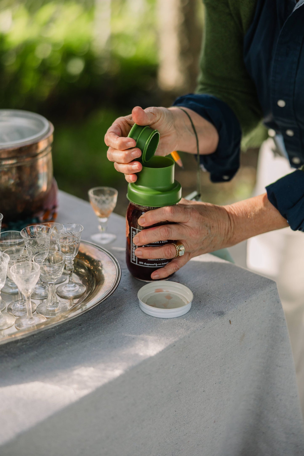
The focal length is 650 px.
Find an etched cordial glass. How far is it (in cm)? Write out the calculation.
Pixel: (37, 245)
Opposite edges: (36, 224), (40, 298)
Size in the image = sqrt((40 - 36)^2 + (298 - 224)^2) = 74 px
Physical size ≈ 10.2 cm
Depth = focal length * physical size / size in the image = 650 * 10.2 / 74 = 89.6 cm
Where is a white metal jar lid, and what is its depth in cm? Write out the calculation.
Pixel: (165, 299)
Opposite edges: (138, 297), (192, 300)
Size in the image = sqrt((192 - 138)^2 + (300 - 297)^2) = 54 px
Physical size ≈ 7.3 cm
Depth = focal length * physical size / size in the image = 650 * 7.3 / 54 = 87.9 cm
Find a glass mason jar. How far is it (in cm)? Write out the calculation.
Pixel: (131, 258)
Opposite edges: (134, 203), (146, 281)
Size in the image = sqrt((146 - 134)^2 + (281 - 203)^2) = 79 px
Physical size ≈ 10.9 cm
Depth = focal length * physical size / size in the image = 650 * 10.9 / 79 = 89.7 cm
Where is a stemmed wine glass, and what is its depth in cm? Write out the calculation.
Pixel: (69, 252)
Opposite edges: (69, 223), (70, 298)
Size in the image = sqrt((70 - 69)^2 + (298 - 223)^2) = 75 px
Physical size ≈ 10.3 cm
Depth = focal length * physical size / size in the image = 650 * 10.3 / 75 = 89.3 cm
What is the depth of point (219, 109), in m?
1.167
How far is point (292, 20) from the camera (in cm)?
101.6
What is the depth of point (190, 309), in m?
0.865
